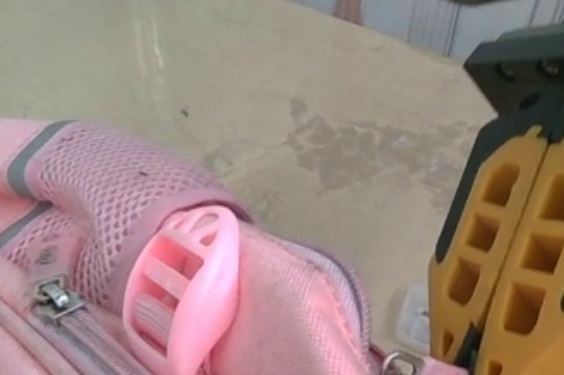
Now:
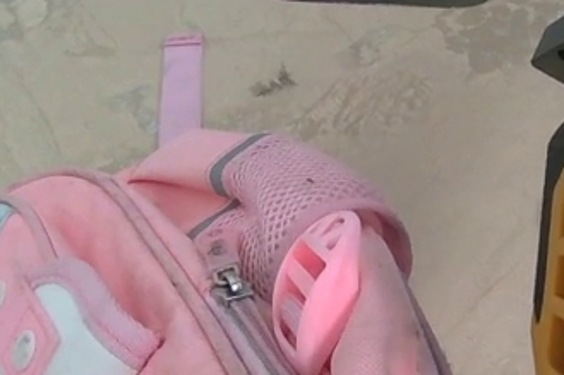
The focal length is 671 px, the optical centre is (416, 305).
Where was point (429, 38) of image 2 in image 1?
[281, 155]
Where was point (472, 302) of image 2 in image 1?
out of view
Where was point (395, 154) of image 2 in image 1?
hidden
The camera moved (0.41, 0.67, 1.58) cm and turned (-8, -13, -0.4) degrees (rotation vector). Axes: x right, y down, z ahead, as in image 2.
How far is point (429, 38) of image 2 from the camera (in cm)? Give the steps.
In image 1: (281, 155)
Lens distortion: small
Without the rotation = (281, 155) rotated by (8, 13, 0.4) degrees = (434, 56)
Parallax in y = 56 - 38 = 18 px
Pixels from centre = 56 - 305 = -249 px
Depth = (focal length * move down - pixels from centre * move ahead) / parallax = (671 * 0.67 - (-249) * 1.58) / 18 = (449.57 - (-393.42)) / 18 = 842.99 / 18 = 46.8 cm
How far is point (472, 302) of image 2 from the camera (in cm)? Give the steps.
In image 1: out of view, so can't triangulate
Depth ~ 34.8 cm
